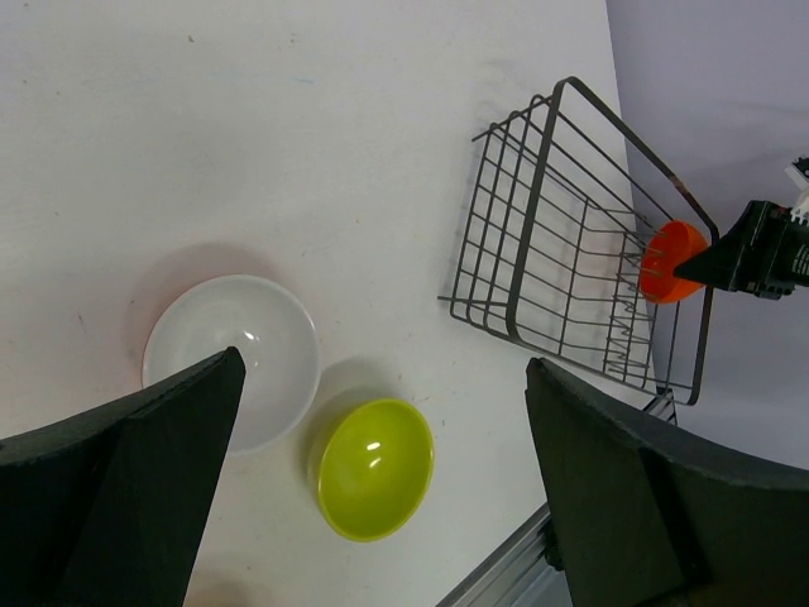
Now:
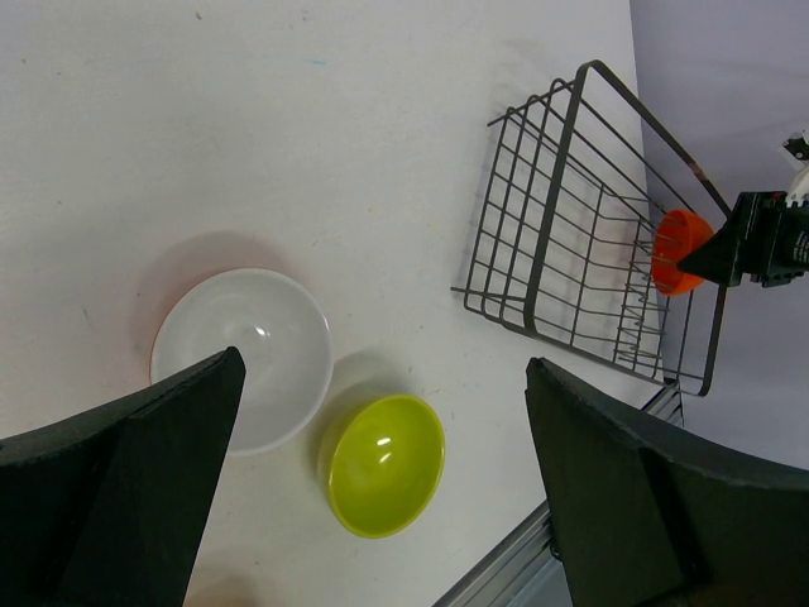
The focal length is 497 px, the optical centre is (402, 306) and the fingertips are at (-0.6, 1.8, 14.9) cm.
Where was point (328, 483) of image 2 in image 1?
[317, 488]
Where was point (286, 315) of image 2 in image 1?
[276, 321]
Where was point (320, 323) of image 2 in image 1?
[309, 330]
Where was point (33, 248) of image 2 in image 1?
[31, 257]
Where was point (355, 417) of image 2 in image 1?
[344, 422]
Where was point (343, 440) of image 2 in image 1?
[331, 444]
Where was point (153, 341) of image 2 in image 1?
[144, 346]
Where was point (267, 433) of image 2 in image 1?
[255, 437]
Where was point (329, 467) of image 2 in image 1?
[318, 472]
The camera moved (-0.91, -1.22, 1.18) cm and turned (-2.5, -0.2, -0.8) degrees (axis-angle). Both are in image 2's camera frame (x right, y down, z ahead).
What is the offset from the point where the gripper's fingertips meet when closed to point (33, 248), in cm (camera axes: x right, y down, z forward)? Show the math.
Match in image 1: (31, 257)
Lens distortion: small
Corrected for the turn = (31, 257) rotated by (2.5, 0.2, 0.8) degrees = (33, 230)
Shift in y = 230 - 248 = -18 px
Pixels from centre = 230 - 306 = -76 px
Depth = (focal length × move down - pixels from centre × move ahead) / shift = (497 × (-1.22) - (-76) × 1.18) / (-18) = (-606.34 - (-89.68)) / (-18) = -516.66 / (-18) = 28.7 cm
Right of the camera ≈ -21.7 cm
Down from the camera ≈ -3.4 cm
From the fingertips = (right, down, depth) - fingertips = (-21.7, -3.4, 28.7) - (-0.6, 1.8, 14.9) = (-21.1, -5.2, 13.8) cm
Between the fingers? no
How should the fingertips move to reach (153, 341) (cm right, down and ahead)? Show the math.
Match in image 1: (144, 346)
Lens distortion: small
Corrected for the turn = (144, 346) rotated by (2.5, 0.2, 0.8) degrees = (146, 321)
Shift in y = 321 - 341 = -20 px
Pixels from centre = 321 - 306 = 15 px
Depth = (focal length × move down - pixels from centre × move ahead) / shift = (497 × (-1.22) - 15 × 1.18) / (-20) = (-606.34 - 17.7) / (-20) = -624.04 / (-20) = 31.2 cm
Right of the camera ≈ -15.8 cm
Down from the camera ≈ 2.2 cm
From the fingertips = (right, down, depth) - fingertips = (-15.8, 2.2, 31.2) - (-0.6, 1.8, 14.9) = (-15.2, 0.4, 16.3) cm
Between the fingers? no
